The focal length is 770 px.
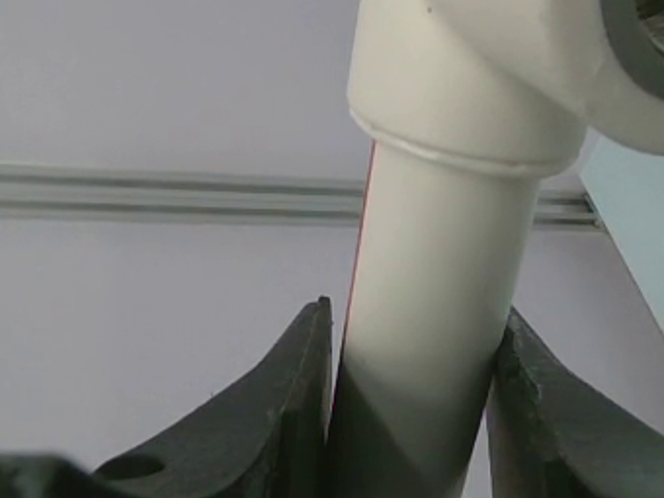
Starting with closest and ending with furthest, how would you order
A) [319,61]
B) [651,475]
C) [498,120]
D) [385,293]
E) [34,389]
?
1. [651,475]
2. [498,120]
3. [385,293]
4. [34,389]
5. [319,61]

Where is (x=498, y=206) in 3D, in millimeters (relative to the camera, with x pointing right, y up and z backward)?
(22, 6, -97)

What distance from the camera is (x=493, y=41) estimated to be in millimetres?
74

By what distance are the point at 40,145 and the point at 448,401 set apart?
1.832 feet

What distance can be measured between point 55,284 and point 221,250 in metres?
0.127

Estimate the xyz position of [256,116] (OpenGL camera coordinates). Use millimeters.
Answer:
(-59, 107, -622)

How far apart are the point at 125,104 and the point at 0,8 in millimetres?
106

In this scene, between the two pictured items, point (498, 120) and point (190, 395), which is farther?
point (190, 395)

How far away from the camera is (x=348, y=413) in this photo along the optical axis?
0.397ft

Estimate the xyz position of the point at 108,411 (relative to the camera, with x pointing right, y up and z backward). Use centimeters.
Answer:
(-14.8, -10.8, -53.6)

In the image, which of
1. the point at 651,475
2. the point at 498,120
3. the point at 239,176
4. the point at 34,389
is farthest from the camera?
the point at 239,176

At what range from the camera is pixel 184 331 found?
58.8cm

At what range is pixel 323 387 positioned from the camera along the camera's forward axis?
130mm

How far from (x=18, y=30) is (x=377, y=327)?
19.84 inches

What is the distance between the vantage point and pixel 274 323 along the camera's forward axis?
1.997 ft

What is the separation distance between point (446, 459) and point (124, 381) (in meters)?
0.465

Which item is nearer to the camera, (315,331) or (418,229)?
(418,229)

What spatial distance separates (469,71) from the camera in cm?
8.6

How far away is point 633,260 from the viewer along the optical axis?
66.2 cm

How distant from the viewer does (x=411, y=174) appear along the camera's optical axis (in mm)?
97

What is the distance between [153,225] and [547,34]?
1.977 ft

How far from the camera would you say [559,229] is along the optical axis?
2.445ft

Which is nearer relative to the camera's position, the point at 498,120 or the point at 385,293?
the point at 498,120
